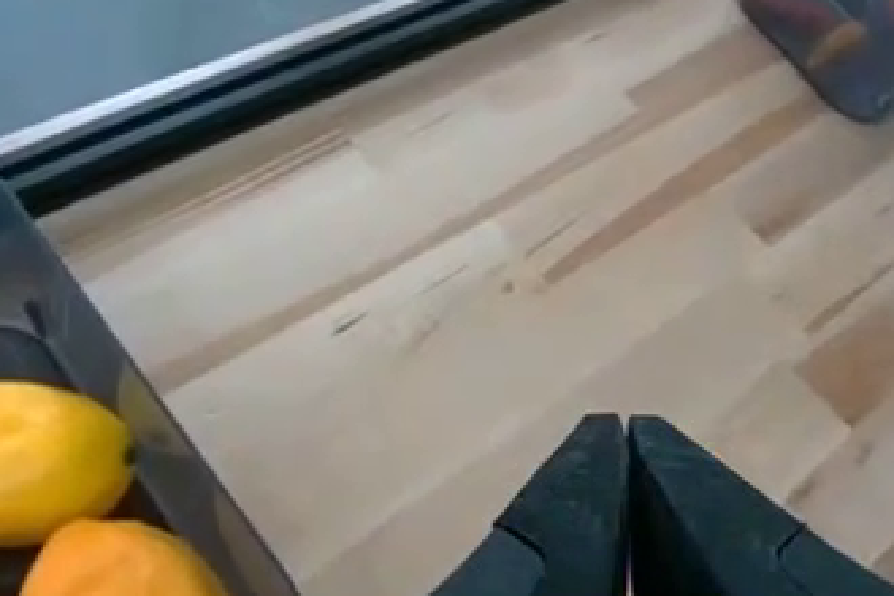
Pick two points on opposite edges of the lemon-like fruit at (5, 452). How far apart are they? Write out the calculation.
True span ≈ 4.9 cm
Opposite edges: (5, 383), (5, 545)
Span in pixels = 545 - 383 = 162 px
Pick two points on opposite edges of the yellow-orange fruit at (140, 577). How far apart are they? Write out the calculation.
True span ≈ 5.1 cm
Opposite edges: (25, 577), (215, 577)
Span in pixels = 215 - 25 = 190 px
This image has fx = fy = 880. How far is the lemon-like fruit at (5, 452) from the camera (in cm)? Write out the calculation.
Distance from the camera = focal length * true span / span in pixels = 880 * 4.9 / 162 = 26.6 cm
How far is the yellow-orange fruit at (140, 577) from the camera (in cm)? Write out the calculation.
Distance from the camera = focal length * true span / span in pixels = 880 * 5.1 / 190 = 23.6 cm
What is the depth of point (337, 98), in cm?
42.2
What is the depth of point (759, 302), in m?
0.42
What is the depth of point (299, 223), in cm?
38.0
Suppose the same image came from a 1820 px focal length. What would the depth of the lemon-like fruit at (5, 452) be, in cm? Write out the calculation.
Distance from the camera = focal length * true span / span in pixels = 1820 * 4.9 / 162 = 55.0 cm
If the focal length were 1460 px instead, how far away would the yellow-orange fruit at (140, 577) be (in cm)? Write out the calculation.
Distance from the camera = focal length * true span / span in pixels = 1460 * 5.1 / 190 = 39.2 cm
